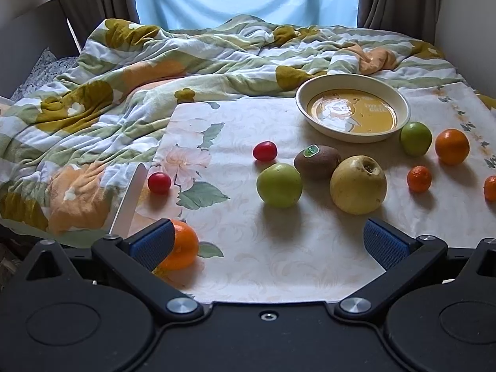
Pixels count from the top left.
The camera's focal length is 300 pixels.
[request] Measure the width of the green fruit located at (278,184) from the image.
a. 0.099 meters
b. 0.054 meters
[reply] b.
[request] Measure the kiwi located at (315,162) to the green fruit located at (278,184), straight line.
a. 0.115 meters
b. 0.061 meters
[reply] b.
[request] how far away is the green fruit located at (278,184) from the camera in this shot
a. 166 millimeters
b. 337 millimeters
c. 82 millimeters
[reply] b.
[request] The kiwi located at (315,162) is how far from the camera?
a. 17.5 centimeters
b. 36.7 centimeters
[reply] b.
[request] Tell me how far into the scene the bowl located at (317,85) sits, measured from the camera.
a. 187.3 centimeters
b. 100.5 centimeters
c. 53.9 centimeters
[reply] c.
